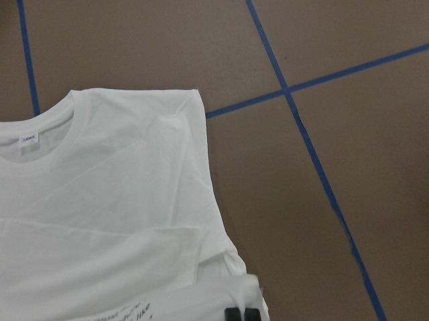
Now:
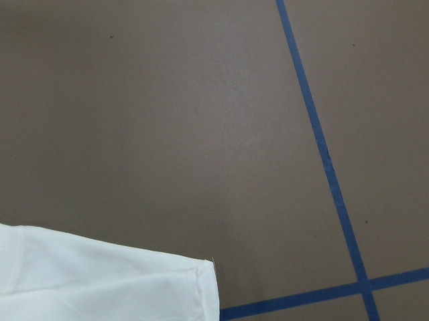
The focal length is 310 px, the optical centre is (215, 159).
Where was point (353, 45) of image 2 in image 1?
out of view
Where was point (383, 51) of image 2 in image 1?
out of view
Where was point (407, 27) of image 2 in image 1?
out of view
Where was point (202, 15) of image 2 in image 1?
out of view
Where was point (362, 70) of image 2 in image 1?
out of view
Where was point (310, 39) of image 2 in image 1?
out of view
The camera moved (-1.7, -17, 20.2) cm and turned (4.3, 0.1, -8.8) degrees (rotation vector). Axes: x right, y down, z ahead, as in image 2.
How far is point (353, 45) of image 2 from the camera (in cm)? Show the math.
Match in image 1: out of view, so can't triangulate
Estimated depth ≈ 38.0 cm
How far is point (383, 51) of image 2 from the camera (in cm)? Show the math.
Match in image 1: out of view, so can't triangulate
Estimated depth ≈ 37.7 cm
